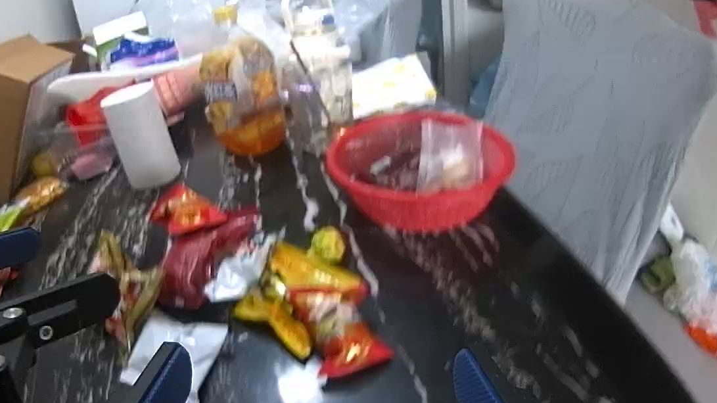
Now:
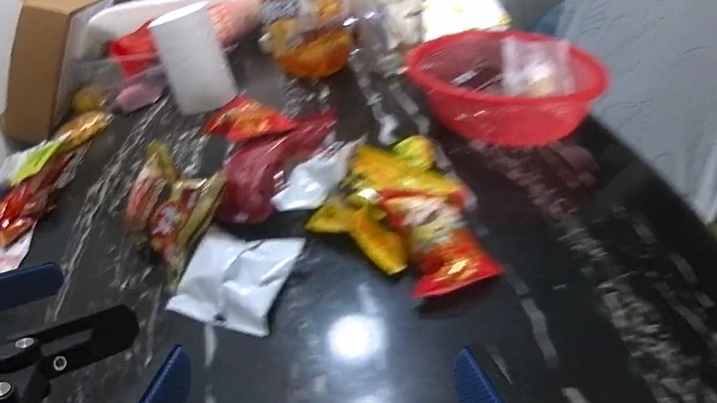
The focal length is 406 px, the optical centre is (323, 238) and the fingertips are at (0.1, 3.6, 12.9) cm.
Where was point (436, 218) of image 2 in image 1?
[334, 313]
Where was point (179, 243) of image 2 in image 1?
[127, 326]
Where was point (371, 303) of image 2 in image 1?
[284, 381]
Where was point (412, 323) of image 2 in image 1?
[317, 398]
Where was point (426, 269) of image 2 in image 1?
[328, 355]
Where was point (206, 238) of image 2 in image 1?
[149, 321]
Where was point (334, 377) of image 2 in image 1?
out of view
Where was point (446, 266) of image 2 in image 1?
[343, 353]
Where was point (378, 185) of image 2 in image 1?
[289, 281]
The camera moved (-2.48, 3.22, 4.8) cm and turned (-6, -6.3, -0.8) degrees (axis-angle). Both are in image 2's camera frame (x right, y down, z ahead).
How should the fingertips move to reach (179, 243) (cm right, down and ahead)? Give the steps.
In image 1: (127, 326)
Lens distortion: too large to triangulate
Estimated depth ≈ 25.7 cm
Right of the camera ≈ -9.5 cm
Down from the camera ≈ 0.4 cm
Offset = (right, down, depth) - fingertips = (-9.5, 0.4, 25.7) - (0.1, 3.6, 12.9) = (-9.6, -3.2, 12.8) cm
Would the fingertips close on that exact spot? no
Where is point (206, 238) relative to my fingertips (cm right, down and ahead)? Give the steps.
In image 1: (149, 321)
Lens distortion: too large to triangulate
Estimated depth ≈ 26.1 cm
Right of the camera ≈ -7.7 cm
Down from the camera ≈ 0.0 cm
Offset = (right, down, depth) - fingertips = (-7.7, 0.0, 26.1) - (0.1, 3.6, 12.9) = (-7.8, -3.6, 13.2) cm
Would the fingertips close on that exact spot? no
